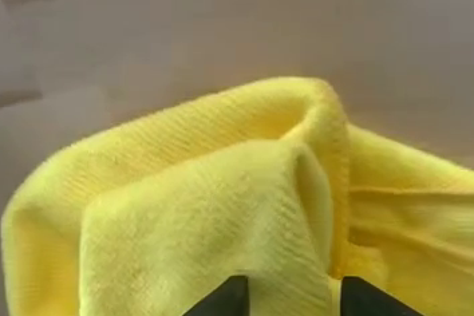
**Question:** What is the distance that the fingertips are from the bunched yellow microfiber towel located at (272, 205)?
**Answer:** 26 mm in a straight line.

